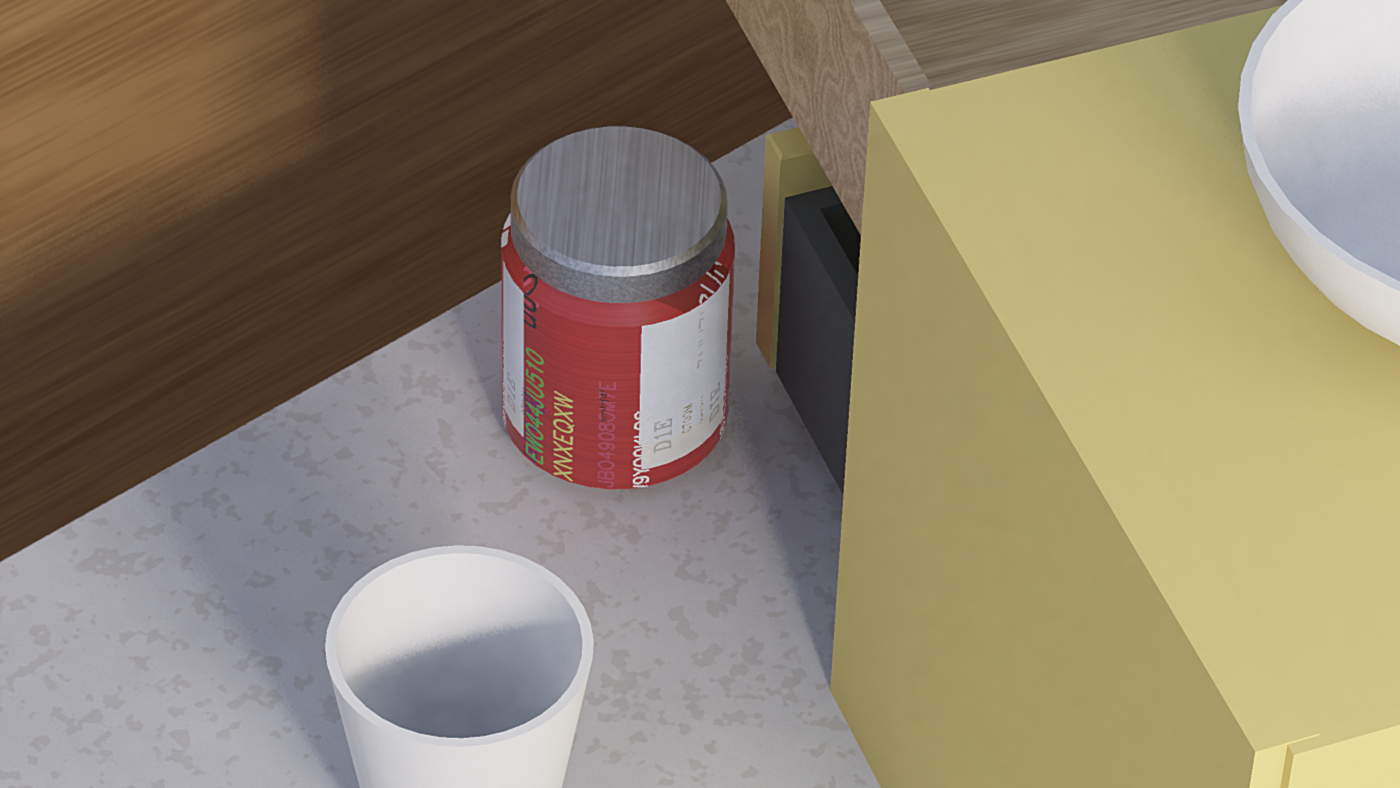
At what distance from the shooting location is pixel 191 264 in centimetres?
175.6

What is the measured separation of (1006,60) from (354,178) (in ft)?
1.203

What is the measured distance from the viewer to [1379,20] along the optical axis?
4.259 feet

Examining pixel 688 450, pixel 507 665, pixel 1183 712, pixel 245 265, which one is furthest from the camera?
pixel 245 265

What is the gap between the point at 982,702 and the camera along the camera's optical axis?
1354 millimetres

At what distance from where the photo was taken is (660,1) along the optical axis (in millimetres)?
1852

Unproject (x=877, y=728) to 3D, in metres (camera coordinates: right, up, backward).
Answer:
(0.051, -0.096, -1.452)

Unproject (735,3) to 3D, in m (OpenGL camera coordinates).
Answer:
(0.011, 0.117, -1.505)

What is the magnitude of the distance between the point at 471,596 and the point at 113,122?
32.3 centimetres

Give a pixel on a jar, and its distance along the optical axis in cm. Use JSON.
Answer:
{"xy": [617, 308], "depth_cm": 148.5}

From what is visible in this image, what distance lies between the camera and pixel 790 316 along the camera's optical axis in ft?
5.016

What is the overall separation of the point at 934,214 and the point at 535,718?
0.625ft

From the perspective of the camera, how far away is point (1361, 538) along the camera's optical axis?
47.91 inches

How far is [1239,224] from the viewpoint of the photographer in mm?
1292

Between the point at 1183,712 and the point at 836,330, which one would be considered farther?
the point at 836,330

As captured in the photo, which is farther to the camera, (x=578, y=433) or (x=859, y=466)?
(x=578, y=433)

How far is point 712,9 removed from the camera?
187.7 centimetres

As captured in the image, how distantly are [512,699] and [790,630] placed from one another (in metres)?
0.101
